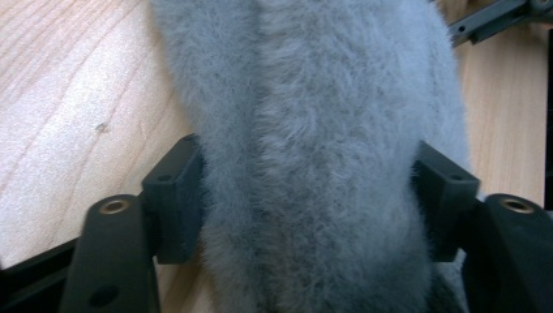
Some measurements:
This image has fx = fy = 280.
At what distance from the camera does the mitten located at (313, 131) appear (mm)? 81 mm from the camera.
At what distance from the camera does point (134, 140) appear (mm)? 100 mm from the camera.
At what distance from the camera does point (232, 48) appear (mm)? 97 mm from the camera.
At what distance from the camera does point (365, 215) appear (mm)? 77 mm from the camera.
At what distance from the camera does point (84, 110) appear (mm)? 97 mm from the camera.
At what distance from the camera does point (76, 299) appear (mm)? 44 mm from the camera.
How much more depth does point (517, 108) have than point (378, 158) (mm)? 130 mm, approximately.
How far apart are point (378, 158) and the mitten located at (313, 131) in real space, point to point (mm)? Close to 20 mm.
